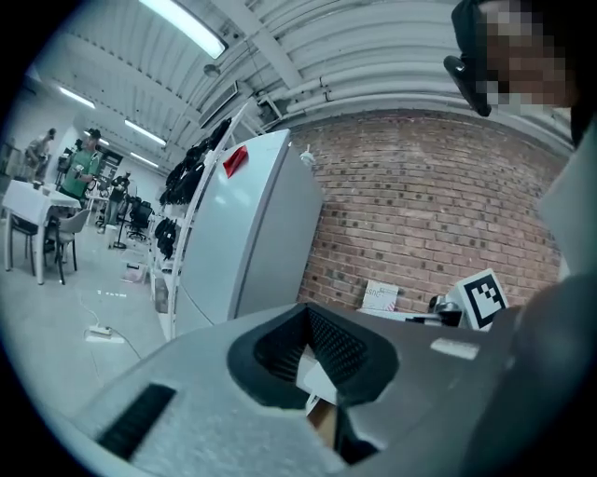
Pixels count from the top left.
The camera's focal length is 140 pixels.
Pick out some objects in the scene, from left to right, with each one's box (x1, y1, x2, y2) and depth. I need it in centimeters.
- white refrigerator: [174, 129, 323, 336], 47.5 cm
- red cloth: [223, 145, 248, 178], 61.8 cm
- white printed box: [362, 279, 399, 311], 69.1 cm

